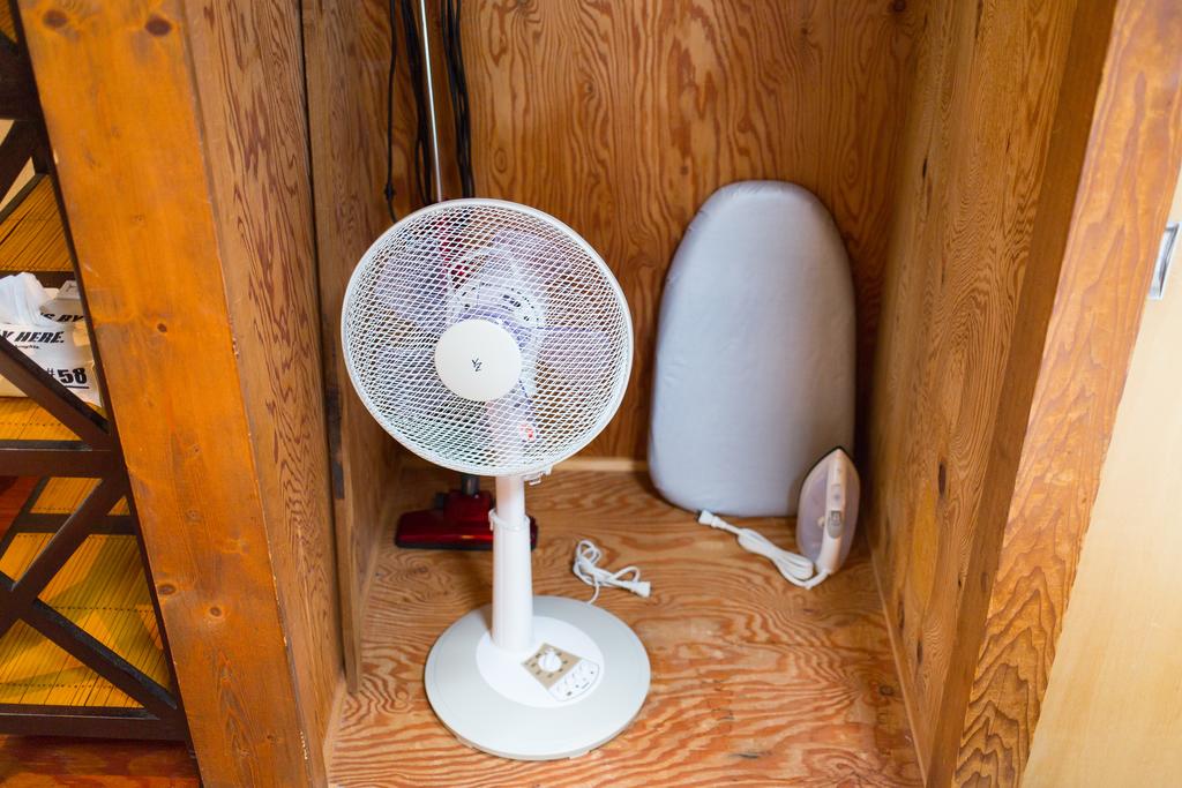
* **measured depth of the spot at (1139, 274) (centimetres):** 176
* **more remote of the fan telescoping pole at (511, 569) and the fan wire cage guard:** fan telescoping pole
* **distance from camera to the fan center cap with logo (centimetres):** 196
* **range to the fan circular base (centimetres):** 235
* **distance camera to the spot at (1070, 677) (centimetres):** 203
